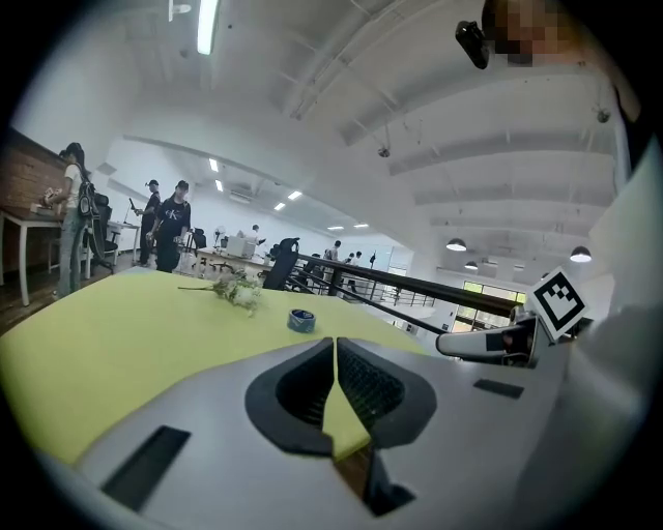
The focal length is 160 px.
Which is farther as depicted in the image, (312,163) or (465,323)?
(465,323)

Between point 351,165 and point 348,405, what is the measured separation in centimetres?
367.7

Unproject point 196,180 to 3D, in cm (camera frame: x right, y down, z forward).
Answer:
(-485.8, -300.3, 415.4)

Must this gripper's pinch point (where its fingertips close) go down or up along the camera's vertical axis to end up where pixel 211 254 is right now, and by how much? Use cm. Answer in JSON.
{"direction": "up", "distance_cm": 17.2}

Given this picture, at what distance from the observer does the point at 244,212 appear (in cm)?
535.3

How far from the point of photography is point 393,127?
221.7 centimetres

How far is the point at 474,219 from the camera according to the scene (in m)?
3.649

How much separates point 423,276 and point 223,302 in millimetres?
5828

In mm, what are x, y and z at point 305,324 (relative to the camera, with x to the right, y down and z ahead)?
(-80, 180, 445)

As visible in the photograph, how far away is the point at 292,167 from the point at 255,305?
2614mm

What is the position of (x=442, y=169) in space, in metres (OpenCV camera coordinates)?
(2.511, -2.162, 2.791)

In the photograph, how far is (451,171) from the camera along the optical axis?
273.2 cm

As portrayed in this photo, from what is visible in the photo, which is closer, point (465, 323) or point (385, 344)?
point (385, 344)

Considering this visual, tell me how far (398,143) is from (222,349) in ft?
12.624

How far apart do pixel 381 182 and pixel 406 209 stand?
1279 mm

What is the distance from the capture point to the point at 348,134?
2594 millimetres

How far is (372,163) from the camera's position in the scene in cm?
325.8

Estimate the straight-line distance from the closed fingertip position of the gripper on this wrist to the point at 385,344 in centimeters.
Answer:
47.9

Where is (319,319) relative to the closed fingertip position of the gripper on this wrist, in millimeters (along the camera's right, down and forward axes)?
(-58, 166, 490)

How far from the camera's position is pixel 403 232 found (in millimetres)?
4339

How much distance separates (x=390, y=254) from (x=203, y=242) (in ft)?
17.920

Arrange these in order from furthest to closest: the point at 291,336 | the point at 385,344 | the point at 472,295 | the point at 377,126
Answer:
the point at 377,126
the point at 472,295
the point at 385,344
the point at 291,336

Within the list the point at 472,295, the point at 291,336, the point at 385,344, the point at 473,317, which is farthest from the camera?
the point at 473,317

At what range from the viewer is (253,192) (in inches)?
199.24

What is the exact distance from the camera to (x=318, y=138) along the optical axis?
8.194 feet

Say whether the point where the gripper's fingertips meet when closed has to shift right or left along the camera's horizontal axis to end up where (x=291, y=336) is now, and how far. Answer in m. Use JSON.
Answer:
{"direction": "left", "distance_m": 0.121}

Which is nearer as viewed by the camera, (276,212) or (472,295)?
(472,295)
